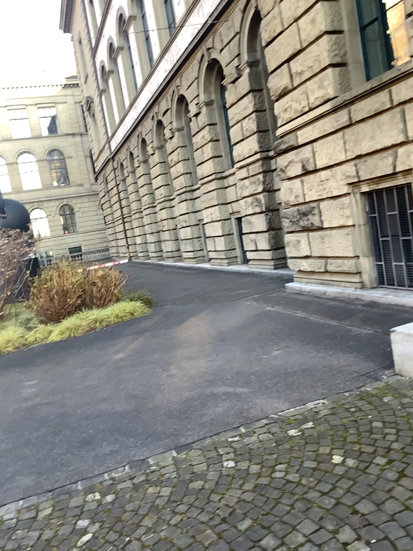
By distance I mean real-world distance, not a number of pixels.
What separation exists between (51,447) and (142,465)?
1024mm

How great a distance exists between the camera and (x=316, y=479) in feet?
8.93

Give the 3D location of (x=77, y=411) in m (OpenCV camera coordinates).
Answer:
(-1.28, 1.42, 4.55)

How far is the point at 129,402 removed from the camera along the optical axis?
455cm

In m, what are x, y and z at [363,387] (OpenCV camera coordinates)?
(1.35, 1.01, 3.88)

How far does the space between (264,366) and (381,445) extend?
204cm

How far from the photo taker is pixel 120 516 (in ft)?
8.96

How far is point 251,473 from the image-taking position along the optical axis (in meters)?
2.91

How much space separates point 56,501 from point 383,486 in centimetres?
207

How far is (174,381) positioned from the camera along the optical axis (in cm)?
498

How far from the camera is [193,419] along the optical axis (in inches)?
154

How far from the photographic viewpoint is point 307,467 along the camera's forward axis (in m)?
2.87

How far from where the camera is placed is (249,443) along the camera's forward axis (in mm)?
3322

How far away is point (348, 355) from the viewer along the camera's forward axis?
4.67 metres

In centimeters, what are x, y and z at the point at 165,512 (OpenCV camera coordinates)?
(-23, 143, 268)
